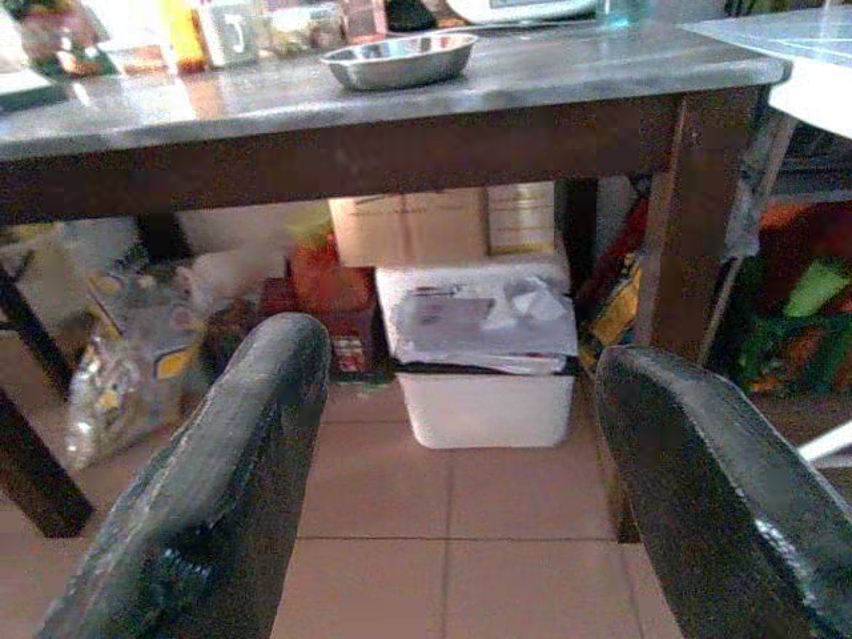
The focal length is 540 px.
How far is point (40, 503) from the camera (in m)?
0.95
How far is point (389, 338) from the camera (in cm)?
121.2
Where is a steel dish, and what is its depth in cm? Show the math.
Position in the image: (400, 60)
Endpoints: (330, 70), (471, 53)
Apparent size = √((471 − 330)² + (70 − 53)²) = 142 px
True size ≈ 13.3 cm
Distance = focal length × true size ÷ apparent size = 540 × 13.3 ÷ 142 = 50.6 cm
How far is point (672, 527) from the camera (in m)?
0.08
